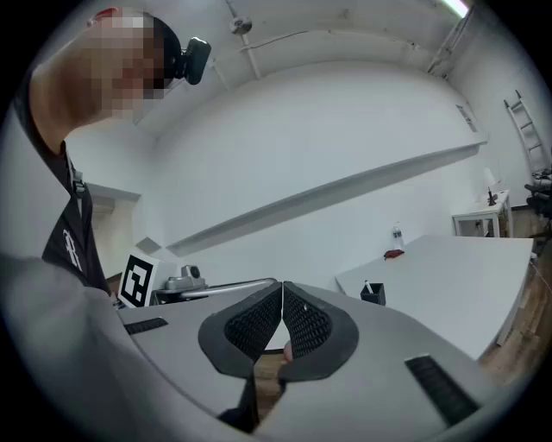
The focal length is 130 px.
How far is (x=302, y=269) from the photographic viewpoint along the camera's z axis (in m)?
0.939

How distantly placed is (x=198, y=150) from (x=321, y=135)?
3.395 feet

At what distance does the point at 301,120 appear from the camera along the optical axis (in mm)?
853

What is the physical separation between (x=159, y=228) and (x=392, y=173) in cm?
219.5

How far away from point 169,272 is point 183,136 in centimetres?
154.7

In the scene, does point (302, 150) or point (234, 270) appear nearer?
point (302, 150)

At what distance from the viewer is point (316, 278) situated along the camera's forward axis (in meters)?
0.921

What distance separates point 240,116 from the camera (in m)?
0.937

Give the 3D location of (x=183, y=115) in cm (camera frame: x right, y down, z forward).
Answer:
(-109.7, -120.1, 107.5)

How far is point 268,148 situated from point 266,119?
0.289 m

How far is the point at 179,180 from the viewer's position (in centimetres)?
100.7

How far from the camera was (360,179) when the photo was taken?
0.890 metres

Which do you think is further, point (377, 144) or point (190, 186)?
point (190, 186)

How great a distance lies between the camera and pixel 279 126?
0.875 m

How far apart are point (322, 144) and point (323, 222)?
55.9 centimetres

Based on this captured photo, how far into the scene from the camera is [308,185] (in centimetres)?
82.6

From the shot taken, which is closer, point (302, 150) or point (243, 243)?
point (302, 150)

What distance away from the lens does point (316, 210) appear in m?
0.935

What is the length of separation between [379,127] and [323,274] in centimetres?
125.7

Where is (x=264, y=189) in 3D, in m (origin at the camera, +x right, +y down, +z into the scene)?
(-0.091, -0.198, 0.869)

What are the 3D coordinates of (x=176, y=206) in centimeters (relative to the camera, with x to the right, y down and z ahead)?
(-91.4, -10.7, 100.1)
